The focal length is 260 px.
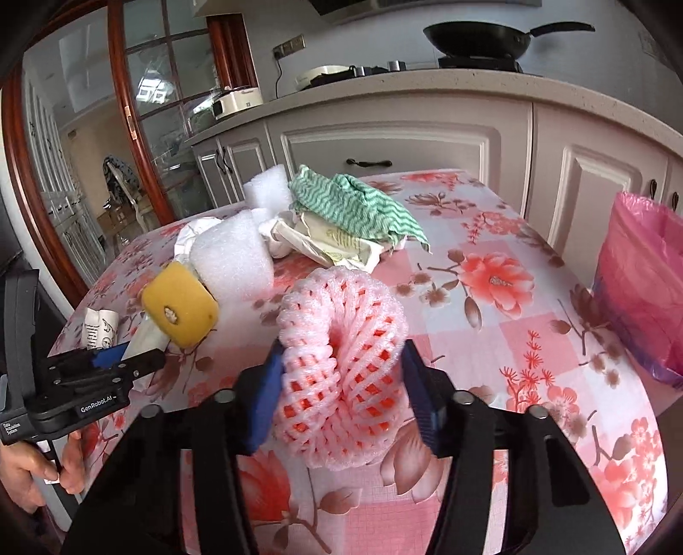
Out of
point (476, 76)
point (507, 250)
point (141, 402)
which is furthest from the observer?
point (476, 76)

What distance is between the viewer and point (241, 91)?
3.443ft

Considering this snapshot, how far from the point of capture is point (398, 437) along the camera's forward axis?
0.13 metres

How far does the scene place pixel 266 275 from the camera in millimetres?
239

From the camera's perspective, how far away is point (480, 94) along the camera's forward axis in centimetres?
32.4

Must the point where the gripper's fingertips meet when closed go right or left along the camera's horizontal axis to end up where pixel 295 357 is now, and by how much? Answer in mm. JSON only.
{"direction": "left", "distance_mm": 22}

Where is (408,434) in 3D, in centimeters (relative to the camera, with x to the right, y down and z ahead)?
(3.7, 8.6, 12.8)

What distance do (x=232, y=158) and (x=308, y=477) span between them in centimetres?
112.7

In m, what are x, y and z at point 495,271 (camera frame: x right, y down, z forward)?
(0.141, -0.010, 0.215)

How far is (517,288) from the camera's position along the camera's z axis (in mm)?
194

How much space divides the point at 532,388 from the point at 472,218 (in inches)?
8.90

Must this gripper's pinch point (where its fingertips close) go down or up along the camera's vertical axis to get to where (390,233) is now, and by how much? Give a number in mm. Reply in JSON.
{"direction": "up", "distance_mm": 73}

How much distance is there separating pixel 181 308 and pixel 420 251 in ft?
0.76

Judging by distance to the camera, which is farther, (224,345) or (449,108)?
(449,108)

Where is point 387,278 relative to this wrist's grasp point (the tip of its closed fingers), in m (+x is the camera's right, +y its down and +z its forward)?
(0.038, -0.040, 0.105)

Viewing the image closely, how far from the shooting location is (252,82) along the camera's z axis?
1263 millimetres

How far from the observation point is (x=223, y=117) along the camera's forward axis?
1.10 meters

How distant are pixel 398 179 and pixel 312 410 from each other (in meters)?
0.42

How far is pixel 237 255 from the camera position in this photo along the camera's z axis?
0.21m

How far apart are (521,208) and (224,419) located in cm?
54.6

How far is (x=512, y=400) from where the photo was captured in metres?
0.13

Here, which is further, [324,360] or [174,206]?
[174,206]

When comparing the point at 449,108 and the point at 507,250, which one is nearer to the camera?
the point at 507,250

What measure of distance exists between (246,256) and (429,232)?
0.20 meters

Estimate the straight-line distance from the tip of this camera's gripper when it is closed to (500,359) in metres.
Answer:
0.11

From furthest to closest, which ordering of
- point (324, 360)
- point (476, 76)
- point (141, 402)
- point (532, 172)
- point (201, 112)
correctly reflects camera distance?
point (201, 112) > point (532, 172) > point (476, 76) > point (141, 402) > point (324, 360)

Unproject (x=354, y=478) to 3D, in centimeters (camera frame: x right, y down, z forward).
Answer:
(0.6, 10.6, 11.4)
